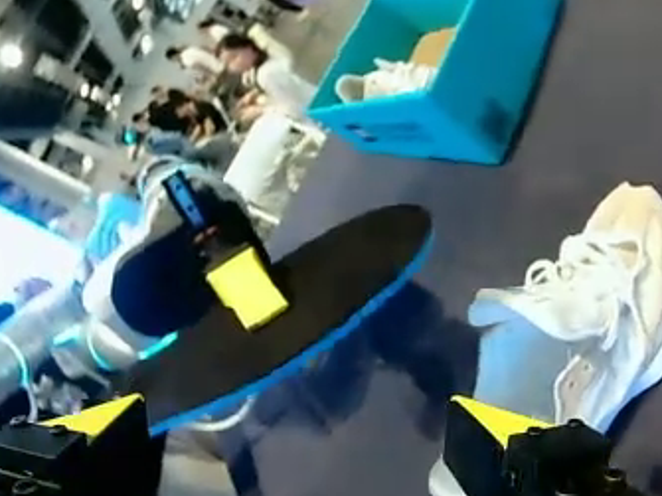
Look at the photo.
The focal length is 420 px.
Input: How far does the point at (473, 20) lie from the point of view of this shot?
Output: Its depth is about 16.2 inches.
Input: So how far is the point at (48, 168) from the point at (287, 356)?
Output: The distance is about 276.7 inches.
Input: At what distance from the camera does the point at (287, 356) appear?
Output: Looks like 6.1 inches.
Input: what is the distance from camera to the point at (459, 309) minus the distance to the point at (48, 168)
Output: About -196.3 inches.
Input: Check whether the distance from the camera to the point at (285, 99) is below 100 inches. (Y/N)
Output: Y
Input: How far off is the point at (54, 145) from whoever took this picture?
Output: Roughly 236.8 inches.
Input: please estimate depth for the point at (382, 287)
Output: It's 6.5 inches away.
